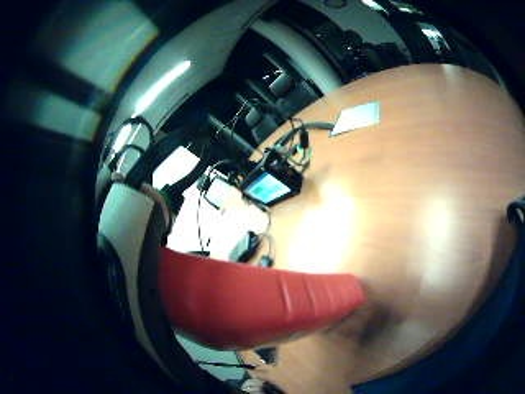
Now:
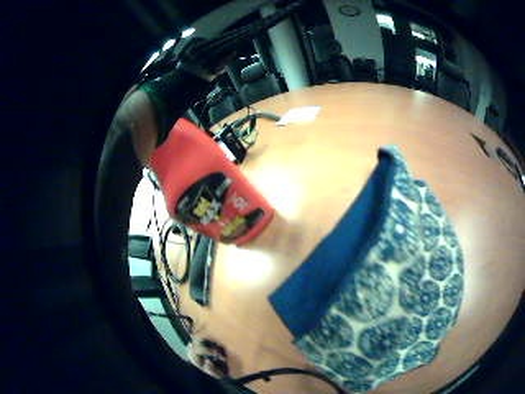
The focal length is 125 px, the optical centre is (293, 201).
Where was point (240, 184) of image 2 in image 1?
moved
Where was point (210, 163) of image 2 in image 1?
moved
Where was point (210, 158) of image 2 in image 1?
moved
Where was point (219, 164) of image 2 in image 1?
moved
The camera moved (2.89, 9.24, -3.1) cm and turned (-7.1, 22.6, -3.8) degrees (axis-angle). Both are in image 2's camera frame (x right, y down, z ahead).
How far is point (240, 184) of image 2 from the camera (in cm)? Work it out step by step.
Same point in image 1: it moved, so can't triangulate
Depth by eye ≈ 8.5 cm
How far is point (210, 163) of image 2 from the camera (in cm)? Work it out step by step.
Same point in image 1: it moved, so can't triangulate
Depth by eye ≈ 6.5 cm
